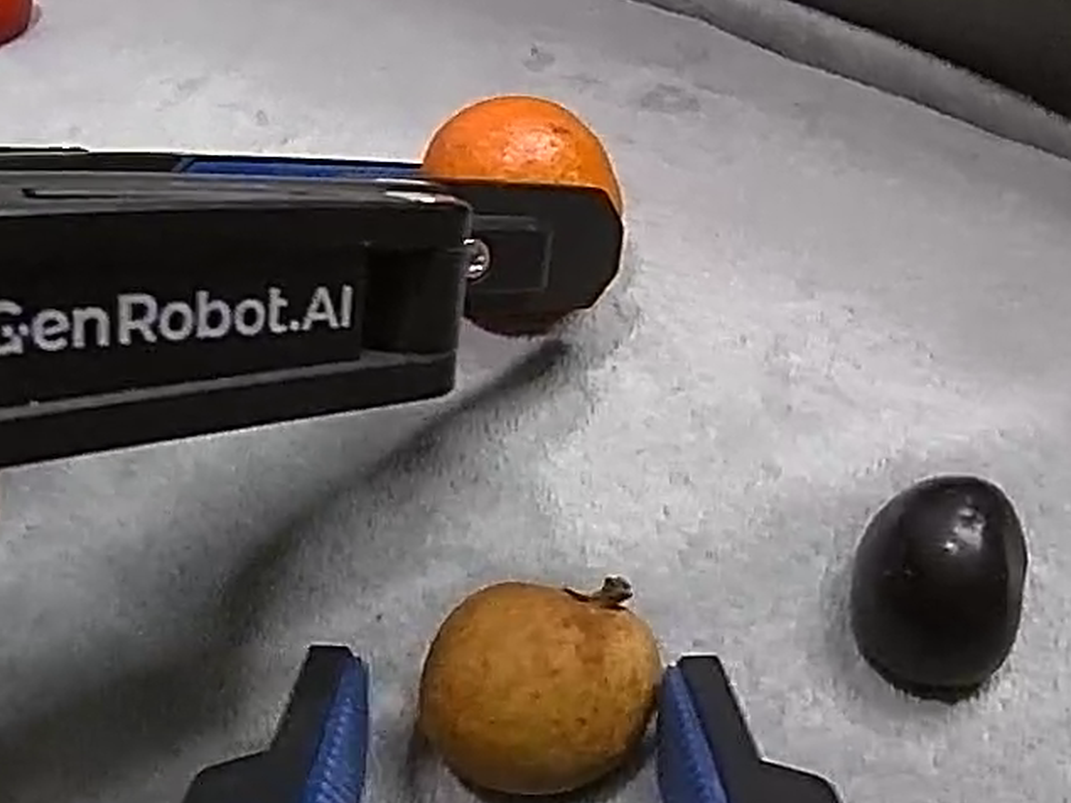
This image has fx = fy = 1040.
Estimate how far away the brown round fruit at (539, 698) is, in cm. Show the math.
Physical span ~ 2.5 cm
Opposite edges: (539, 584), (539, 795)
Apparent span = 795 - 584 = 211 px
Distance = focal length * physical span / apparent span = 1040 * 2.5 / 211 = 12.3 cm
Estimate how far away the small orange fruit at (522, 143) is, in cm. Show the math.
Physical span ~ 2.9 cm
Opposite edges: (440, 127), (612, 162)
Apparent span = sqrt((612 - 440)**2 + (162 - 127)**2) = 176 px
Distance = focal length * physical span / apparent span = 1040 * 2.9 / 176 = 17.1 cm
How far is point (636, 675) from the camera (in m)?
0.12
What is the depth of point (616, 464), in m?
0.16
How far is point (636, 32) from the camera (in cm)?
22.9
